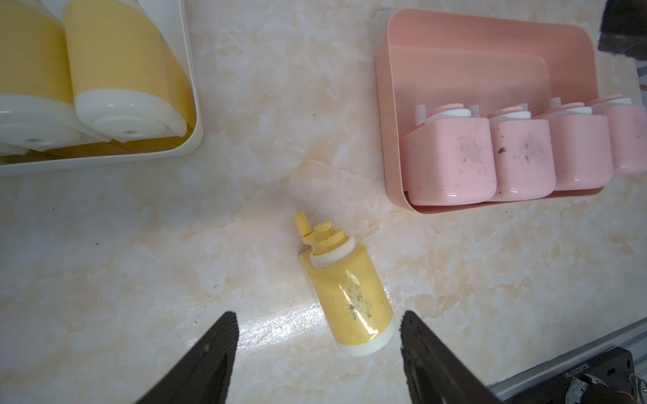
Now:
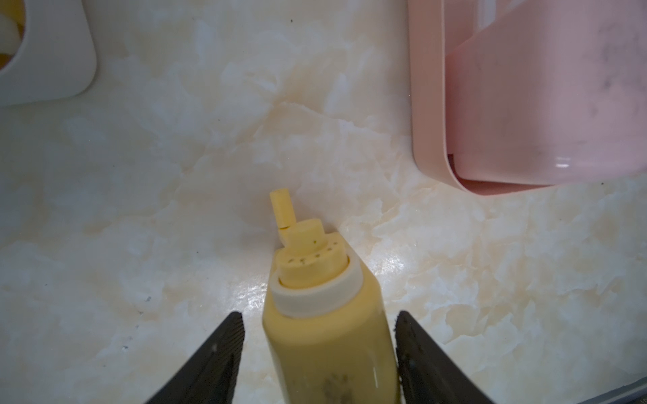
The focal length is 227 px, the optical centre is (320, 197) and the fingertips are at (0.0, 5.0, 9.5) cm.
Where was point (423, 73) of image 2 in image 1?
[389, 146]
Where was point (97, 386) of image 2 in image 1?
[171, 353]
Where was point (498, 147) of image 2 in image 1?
[426, 187]
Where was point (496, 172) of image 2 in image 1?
[427, 199]
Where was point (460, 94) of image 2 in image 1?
[408, 159]
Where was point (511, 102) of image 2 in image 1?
[428, 166]
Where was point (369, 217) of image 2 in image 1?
[360, 231]
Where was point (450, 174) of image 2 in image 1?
[406, 202]
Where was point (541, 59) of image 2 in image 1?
[437, 149]
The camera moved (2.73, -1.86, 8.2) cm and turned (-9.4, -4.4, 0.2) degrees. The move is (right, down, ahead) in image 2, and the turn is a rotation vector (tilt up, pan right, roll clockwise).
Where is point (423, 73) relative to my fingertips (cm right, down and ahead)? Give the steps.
Match in image 1: (389, 146)
Lens distortion: small
Without the rotation = (389, 146) rotated by (9.4, 4.4, -0.2) degrees = (413, 103)
Disparity in y = 103 - 73 = 30 px
Pixels from centre = 103 - 197 = -94 px
Depth = (focal length · move down - pixels from centre · move ahead) / disparity = (227 · (-1.86) - (-94) · 8.2) / 30 = (-422.22 - (-770.8)) / 30 = 348.58 / 30 = 11.6 cm
Right of the camera ≈ 5.3 cm
Down from the camera ≈ -5.9 cm
From the fingertips = (right, down, depth) - fingertips = (5.3, -5.9, 11.6) - (0.0, 5.0, 9.5) = (5.3, -10.9, 2.1) cm
If I closed now, would that point be between the fingertips? no
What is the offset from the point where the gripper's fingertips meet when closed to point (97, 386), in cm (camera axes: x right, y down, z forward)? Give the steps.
Match in image 1: (171, 353)
Lens distortion: small
Without the rotation = (171, 353) rotated by (9.4, 4.4, -0.2) degrees = (207, 299)
Disparity in x = 207 - 97 = 110 px
Pixels from centre = 207 - 320 = -113 px
Depth = (focal length · move right - pixels from centre · move ahead) / disparity = (227 · 2.73 - (-113) · 8.2) / 110 = (619.71 - (-926.6)) / 110 = 1546.31 / 110 = 14.1 cm
Right of the camera ≈ -13.9 cm
Down from the camera ≈ 11.1 cm
From the fingertips = (right, down, depth) - fingertips = (-13.9, 11.1, 14.1) - (0.0, 5.0, 9.5) = (-13.9, 6.1, 4.6) cm
If I closed now, would that point be between the fingertips? no
